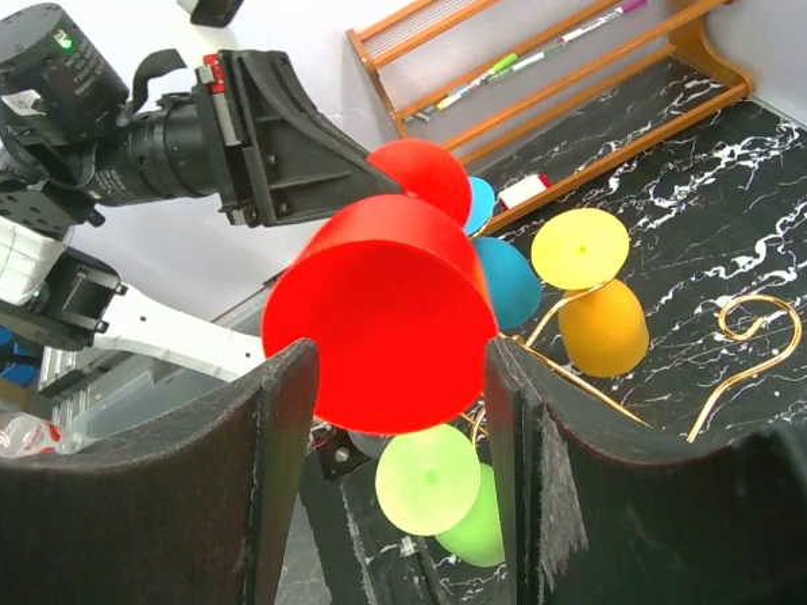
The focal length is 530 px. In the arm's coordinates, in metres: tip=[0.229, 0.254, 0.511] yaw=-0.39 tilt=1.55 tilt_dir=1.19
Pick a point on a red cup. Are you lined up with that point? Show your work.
Red cup: at (385, 288)
Where the gripper would land, going straight down: (613, 592)
Gap right in the picture ≈ -0.017 m
Gap up in the picture ≈ 0.041 m
Picture right, in the arm's axes = (cos(yaw), sin(yaw)) = (cos(-0.39), sin(-0.39)) = (0.925, -0.380)
Picture up, in the arm's axes = (-sin(yaw), cos(yaw)) = (0.380, 0.925)
Move = gap right × picture right + gap up × picture up = -0.017 × (0.925, -0.380) + 0.041 × (0.380, 0.925) = (0.000, 0.044) m
Target = tip + move = (0.229, 0.254) + (0.000, 0.044) = (0.229, 0.298) m
Distance to move = √(0.000² + 0.044²) = 0.044 m
Lined up (within 0.02 m)? 0.044 ≥ 0.02, so no
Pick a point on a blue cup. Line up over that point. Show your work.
Blue cup: at (514, 286)
Where the gripper would land, going straight down: (613, 592)
Gap right in the picture ≈ -0.023 m
Gap up in the picture ≈ 0.260 m
Picture right, in the arm's axes = (cos(yaw), sin(yaw)) = (cos(-0.39), sin(-0.39)) = (0.925, -0.380)
Picture up, in the arm's axes = (-sin(yaw), cos(yaw)) = (0.380, 0.925)
Move = gap right × picture right + gap up × picture up = -0.023 × (0.925, -0.380) + 0.260 × (0.380, 0.925) = (0.078, 0.249) m
Target = tip + move = (0.229, 0.254) + (0.078, 0.249) = (0.307, 0.503) m
Distance to move = √(0.078² + 0.249²) = 0.261 m
Lined up before the move (within 0.02 m)? 0.261 ≥ 0.02, so no
